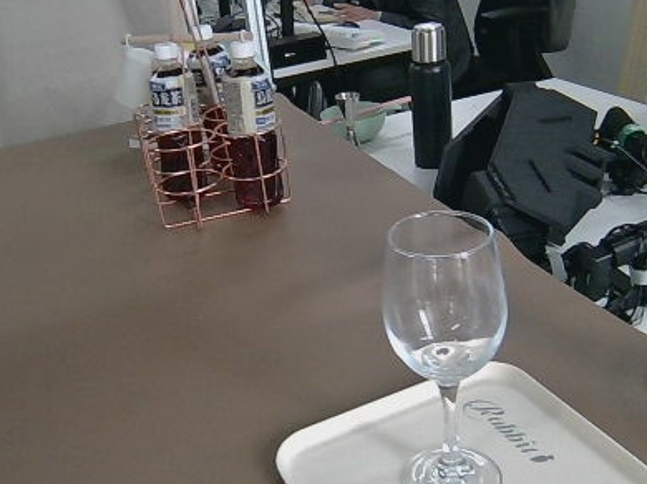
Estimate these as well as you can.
Estimate depth: the spot at pixel <203, 355>.
The spot at pixel <203, 355> sits about 732 millimetres away.

Do you think the spot at pixel <118, 216> or the spot at pixel <402, 116> is closer to the camera?
The spot at pixel <118, 216> is closest.

At what distance from the camera does the spot at pixel <158, 290> appear?
Estimated at 862 millimetres.

I want to know how far the spot at pixel <352, 196> is from the camera.
That's 1048 millimetres.

Which is farther out, the spot at pixel <622, 198> or the spot at pixel <130, 461>?
That's the spot at pixel <622, 198>.

